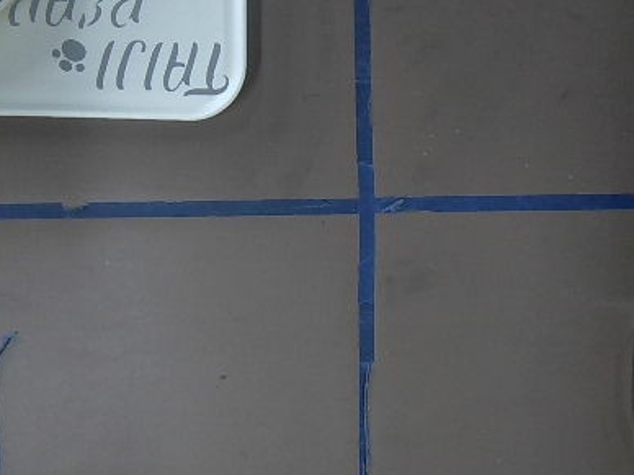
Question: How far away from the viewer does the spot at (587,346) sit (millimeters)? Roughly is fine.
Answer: 479 mm

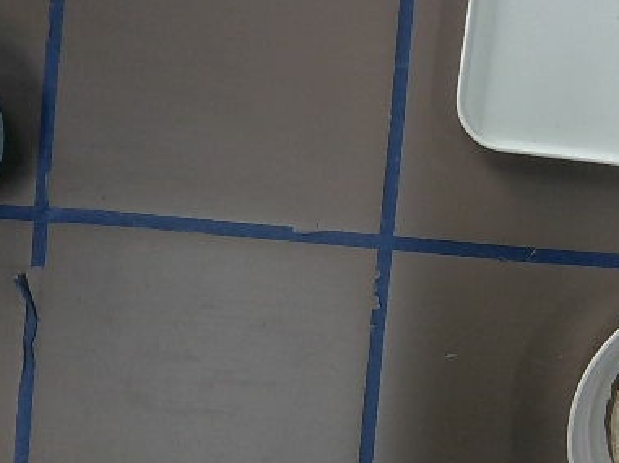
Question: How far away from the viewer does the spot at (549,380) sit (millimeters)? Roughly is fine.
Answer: 506 mm

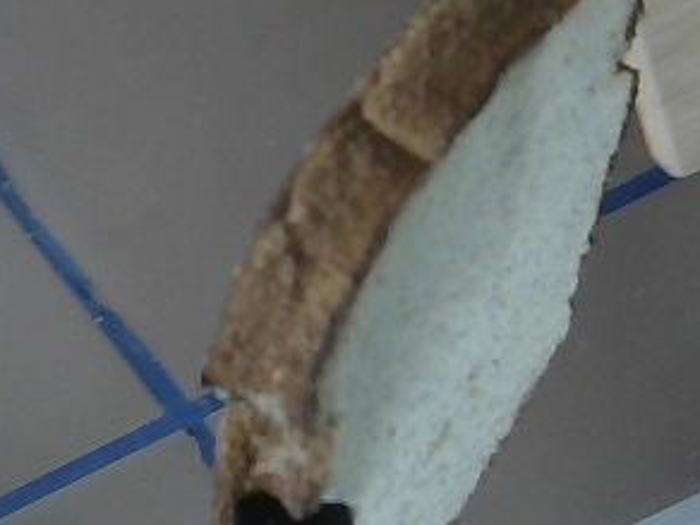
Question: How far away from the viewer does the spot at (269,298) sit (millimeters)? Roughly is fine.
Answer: 147 mm

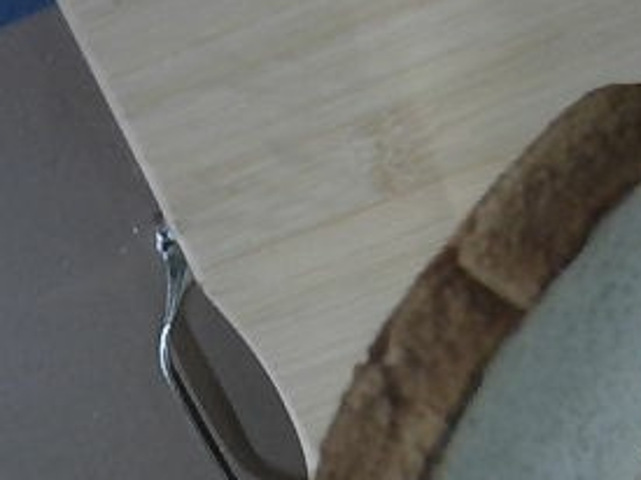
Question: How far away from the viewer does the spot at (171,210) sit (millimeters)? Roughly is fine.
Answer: 226 mm

